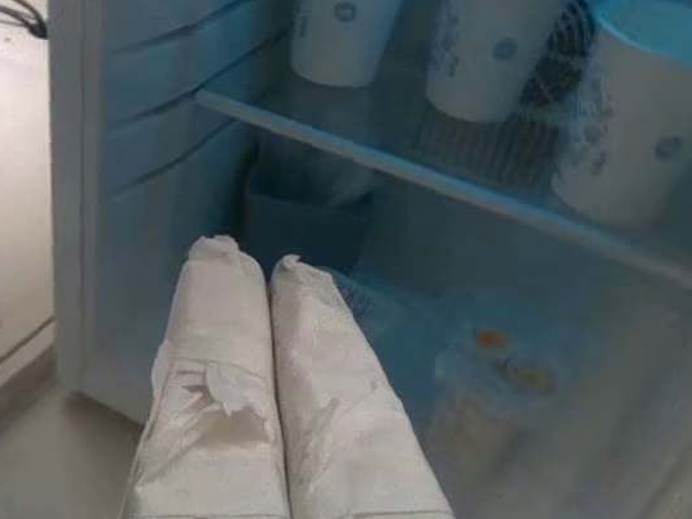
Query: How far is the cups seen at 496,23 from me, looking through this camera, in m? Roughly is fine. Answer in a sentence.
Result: The camera sees the cups seen at 496,23 at a depth of 0.47 m.
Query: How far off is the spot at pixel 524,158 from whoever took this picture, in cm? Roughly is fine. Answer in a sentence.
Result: The distance between the lens and the spot at pixel 524,158 is 49 cm.
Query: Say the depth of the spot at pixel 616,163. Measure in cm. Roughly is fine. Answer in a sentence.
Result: Along the camera's viewing axis, the spot at pixel 616,163 is 42 cm out.
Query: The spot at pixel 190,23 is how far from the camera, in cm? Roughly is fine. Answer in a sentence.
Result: The distance from the camera to the spot at pixel 190,23 is 43 cm.
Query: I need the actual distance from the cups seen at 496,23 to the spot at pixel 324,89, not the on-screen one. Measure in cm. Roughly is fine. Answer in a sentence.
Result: The segment joining the cups seen at 496,23 and the spot at pixel 324,89 has a length of 10 cm.
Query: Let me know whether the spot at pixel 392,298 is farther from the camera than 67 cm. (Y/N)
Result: N
